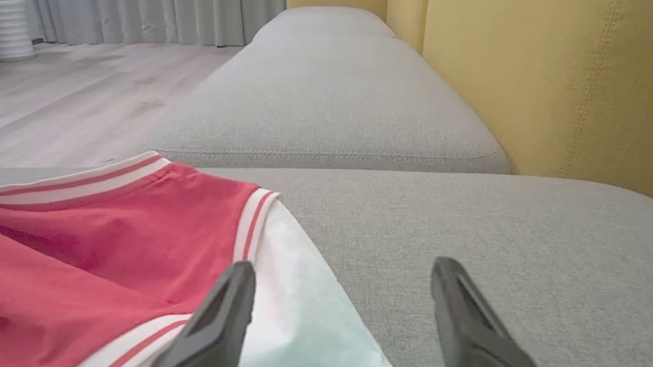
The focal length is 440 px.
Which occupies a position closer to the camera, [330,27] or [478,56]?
[478,56]

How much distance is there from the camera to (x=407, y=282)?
273 mm

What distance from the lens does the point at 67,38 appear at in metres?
3.643

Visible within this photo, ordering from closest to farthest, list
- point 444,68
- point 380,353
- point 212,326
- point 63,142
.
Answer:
point 212,326
point 380,353
point 444,68
point 63,142

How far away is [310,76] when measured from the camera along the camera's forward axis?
0.885 meters

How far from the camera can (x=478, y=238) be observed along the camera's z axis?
0.327 meters

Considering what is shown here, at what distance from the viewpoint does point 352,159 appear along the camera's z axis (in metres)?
0.617

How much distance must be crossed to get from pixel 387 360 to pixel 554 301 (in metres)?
0.130

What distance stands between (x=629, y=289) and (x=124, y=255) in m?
0.320

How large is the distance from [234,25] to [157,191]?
11.783 feet

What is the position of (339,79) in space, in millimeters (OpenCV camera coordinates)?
(25, -192, 860)

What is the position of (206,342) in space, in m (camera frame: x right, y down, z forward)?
(-0.022, 0.029, 0.079)

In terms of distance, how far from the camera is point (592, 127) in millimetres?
560

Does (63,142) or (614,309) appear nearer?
(614,309)

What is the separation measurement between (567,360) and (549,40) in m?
0.520

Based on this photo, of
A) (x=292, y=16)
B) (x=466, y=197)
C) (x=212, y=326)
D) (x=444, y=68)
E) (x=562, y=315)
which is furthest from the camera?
(x=292, y=16)

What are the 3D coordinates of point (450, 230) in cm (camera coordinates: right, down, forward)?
(9.5, 3.6, 33.7)

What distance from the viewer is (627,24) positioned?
512 millimetres

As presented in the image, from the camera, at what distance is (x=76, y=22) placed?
3595 millimetres

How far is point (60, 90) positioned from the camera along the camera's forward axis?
7.573 ft

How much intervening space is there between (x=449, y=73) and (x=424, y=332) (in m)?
1.018

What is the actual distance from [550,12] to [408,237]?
0.473 m

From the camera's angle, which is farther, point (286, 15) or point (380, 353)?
point (286, 15)
